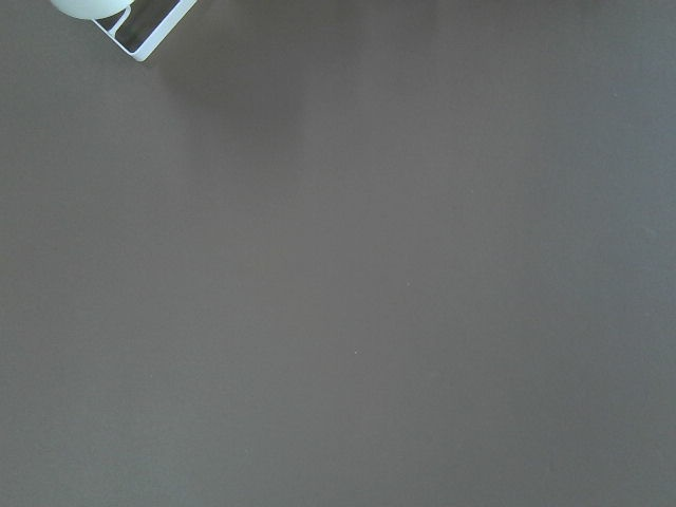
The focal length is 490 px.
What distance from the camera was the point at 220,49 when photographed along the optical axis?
0.365 m

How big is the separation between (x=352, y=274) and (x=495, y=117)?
0.506 ft

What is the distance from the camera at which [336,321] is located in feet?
1.203

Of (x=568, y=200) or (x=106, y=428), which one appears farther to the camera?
(x=106, y=428)

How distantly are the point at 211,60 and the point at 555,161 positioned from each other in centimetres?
26.2

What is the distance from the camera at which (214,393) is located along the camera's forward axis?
373 millimetres

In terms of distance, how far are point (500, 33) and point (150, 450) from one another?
0.406 meters

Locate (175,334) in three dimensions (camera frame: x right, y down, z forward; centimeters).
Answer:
(-12.4, 5.9, 37.4)

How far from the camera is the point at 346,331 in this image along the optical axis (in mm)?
366

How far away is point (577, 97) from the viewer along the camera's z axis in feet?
1.156

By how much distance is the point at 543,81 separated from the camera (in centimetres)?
35.3

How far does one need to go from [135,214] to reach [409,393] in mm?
246

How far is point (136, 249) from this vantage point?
37.3 cm

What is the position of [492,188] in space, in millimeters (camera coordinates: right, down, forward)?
(112, -49, 357)

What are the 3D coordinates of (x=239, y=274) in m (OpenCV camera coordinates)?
(-0.075, 0.013, 0.370)

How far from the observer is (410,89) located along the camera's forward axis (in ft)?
1.177

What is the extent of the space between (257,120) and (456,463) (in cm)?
29.4

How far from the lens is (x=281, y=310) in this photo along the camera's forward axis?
369mm

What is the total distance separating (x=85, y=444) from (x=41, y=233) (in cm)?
16.6
